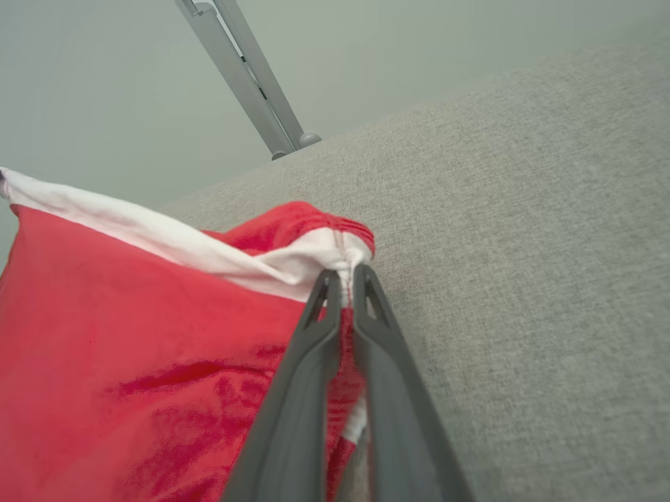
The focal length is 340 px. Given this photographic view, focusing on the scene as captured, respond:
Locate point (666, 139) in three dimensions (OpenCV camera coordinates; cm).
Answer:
(14.1, -4.8, 14.1)

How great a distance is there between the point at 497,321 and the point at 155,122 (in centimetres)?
63.4

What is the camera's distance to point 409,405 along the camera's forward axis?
6.1 centimetres

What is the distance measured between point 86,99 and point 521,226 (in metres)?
0.68

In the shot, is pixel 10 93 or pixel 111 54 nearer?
pixel 111 54

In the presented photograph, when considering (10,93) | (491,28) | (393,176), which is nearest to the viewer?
(393,176)

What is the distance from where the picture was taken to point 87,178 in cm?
66.0

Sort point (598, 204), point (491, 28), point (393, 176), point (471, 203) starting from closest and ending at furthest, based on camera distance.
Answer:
point (598, 204) < point (471, 203) < point (393, 176) < point (491, 28)

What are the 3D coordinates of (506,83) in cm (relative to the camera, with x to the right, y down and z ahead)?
(11.5, -11.2, 22.7)

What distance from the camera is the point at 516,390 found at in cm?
10.1

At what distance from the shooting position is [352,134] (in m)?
0.27

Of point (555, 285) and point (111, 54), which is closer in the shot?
point (555, 285)

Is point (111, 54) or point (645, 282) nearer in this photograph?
point (645, 282)

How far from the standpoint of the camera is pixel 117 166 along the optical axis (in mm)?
641

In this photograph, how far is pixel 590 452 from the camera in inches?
3.37

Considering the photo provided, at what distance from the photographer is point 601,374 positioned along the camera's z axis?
0.10 m

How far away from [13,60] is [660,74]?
776 millimetres

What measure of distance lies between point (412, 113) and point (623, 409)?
0.717ft

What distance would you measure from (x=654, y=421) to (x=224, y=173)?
0.66 m

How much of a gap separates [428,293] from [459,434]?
0.05 m

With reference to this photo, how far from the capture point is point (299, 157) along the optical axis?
278mm

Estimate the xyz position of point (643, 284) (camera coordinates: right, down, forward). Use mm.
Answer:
(97, 11, 106)

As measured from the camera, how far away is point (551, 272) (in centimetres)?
12.1
